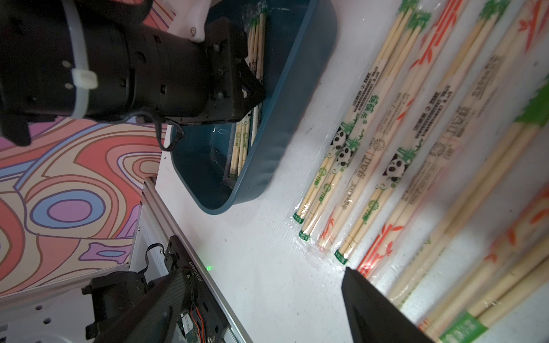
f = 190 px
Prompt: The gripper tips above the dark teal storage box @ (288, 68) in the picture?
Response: no

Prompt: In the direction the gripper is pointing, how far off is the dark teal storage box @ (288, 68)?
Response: about 10.9 cm

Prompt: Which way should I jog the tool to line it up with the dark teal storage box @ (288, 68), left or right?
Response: right

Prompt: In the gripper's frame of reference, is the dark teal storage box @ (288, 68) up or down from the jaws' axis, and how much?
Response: 8.8 cm up

